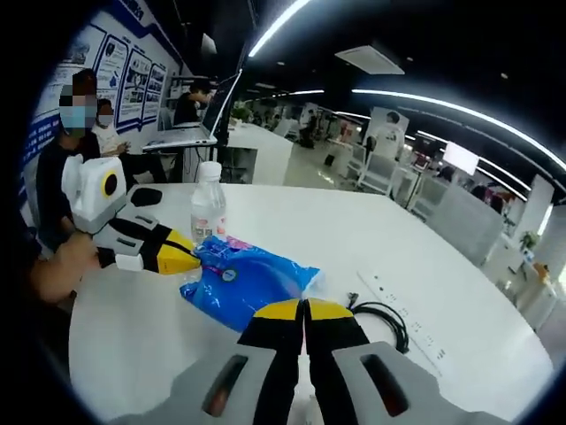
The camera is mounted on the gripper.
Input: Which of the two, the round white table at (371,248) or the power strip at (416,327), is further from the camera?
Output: round white table
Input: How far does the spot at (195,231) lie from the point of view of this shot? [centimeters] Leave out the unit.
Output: 23.6
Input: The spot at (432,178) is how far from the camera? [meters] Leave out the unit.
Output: 1.972
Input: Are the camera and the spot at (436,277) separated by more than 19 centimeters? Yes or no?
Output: Yes
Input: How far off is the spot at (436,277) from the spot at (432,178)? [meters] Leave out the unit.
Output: 2.168
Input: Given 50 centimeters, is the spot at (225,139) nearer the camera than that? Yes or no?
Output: No
